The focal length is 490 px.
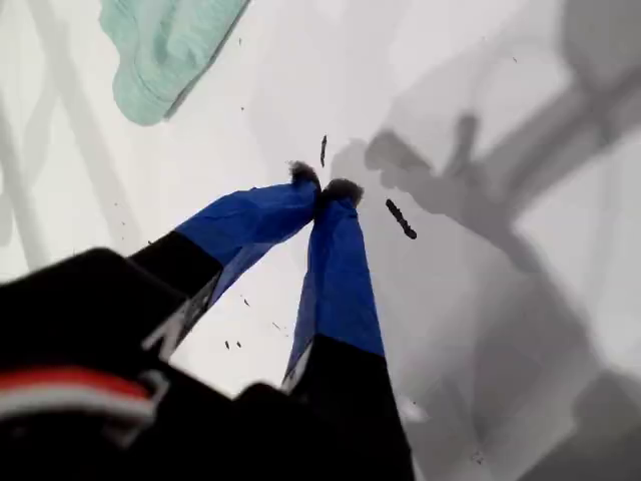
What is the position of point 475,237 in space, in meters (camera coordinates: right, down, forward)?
(0.048, -0.001, 0.149)

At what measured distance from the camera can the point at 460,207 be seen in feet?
0.49

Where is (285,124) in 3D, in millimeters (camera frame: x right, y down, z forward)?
(-12, -45, 192)

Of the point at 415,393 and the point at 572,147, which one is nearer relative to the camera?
the point at 572,147

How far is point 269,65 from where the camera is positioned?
0.19 metres

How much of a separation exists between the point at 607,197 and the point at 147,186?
0.738ft

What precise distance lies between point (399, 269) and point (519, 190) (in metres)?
0.05

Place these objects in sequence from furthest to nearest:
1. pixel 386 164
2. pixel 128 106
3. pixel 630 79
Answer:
pixel 128 106
pixel 386 164
pixel 630 79

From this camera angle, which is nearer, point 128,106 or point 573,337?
point 573,337

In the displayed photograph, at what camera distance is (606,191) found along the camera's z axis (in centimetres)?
12.3

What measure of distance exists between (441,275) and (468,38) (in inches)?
2.79

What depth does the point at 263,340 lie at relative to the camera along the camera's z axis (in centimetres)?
22.5

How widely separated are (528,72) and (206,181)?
5.94 inches

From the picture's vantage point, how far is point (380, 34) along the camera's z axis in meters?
0.16

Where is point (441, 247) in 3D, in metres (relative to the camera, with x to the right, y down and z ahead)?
(0.040, 0.002, 0.157)

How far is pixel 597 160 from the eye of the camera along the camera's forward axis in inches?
4.85

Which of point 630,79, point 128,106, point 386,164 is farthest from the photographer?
point 128,106

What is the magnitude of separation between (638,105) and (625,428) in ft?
0.27

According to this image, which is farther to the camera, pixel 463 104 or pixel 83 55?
pixel 83 55

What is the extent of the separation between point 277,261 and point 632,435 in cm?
13.4

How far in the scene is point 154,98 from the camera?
241 mm

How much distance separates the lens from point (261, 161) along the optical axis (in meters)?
0.20

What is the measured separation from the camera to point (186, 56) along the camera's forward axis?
220 mm
